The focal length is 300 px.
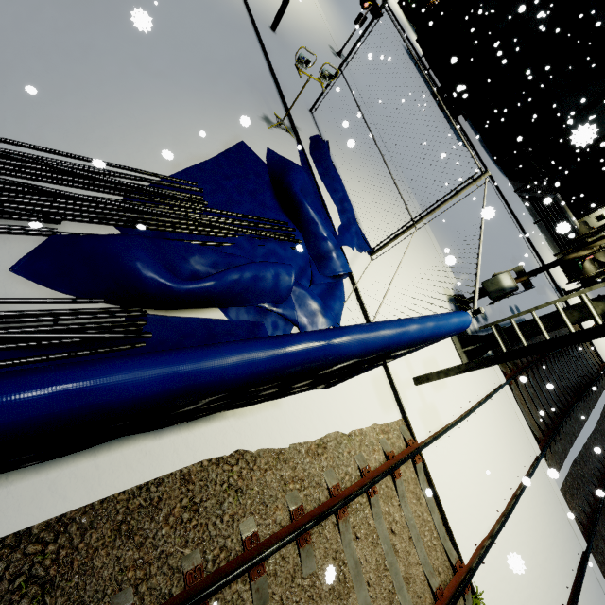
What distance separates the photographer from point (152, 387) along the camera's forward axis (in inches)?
38.4

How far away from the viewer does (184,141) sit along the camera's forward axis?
19.6 ft

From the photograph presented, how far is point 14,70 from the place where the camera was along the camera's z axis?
453 centimetres

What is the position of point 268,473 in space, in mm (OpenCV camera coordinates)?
(-463, 2353, 4172)

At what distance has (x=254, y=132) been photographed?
7473mm

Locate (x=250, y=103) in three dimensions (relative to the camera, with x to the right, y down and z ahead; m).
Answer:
(-1.35, -5.22, 7.93)

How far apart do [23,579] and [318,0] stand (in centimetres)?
2328

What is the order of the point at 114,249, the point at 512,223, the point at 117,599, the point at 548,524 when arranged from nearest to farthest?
the point at 117,599 → the point at 114,249 → the point at 548,524 → the point at 512,223

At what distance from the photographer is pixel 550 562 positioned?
692 cm

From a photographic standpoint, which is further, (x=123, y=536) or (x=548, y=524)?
(x=548, y=524)

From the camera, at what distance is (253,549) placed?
11.7 ft

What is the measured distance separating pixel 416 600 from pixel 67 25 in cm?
1137

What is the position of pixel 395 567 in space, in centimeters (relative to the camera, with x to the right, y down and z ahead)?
(144, 411, 468)

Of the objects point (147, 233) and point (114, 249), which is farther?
point (147, 233)

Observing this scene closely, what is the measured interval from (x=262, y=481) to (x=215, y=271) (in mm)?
3163

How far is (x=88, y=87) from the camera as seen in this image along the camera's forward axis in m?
5.17

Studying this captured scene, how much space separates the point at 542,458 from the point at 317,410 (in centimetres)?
775

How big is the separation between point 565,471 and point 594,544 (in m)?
1.91

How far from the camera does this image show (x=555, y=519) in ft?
25.6

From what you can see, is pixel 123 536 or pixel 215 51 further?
pixel 215 51

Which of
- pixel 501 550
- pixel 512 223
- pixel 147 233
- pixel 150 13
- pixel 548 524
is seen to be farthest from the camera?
pixel 512 223

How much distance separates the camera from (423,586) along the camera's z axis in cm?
484

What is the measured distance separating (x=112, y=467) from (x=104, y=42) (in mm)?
7480
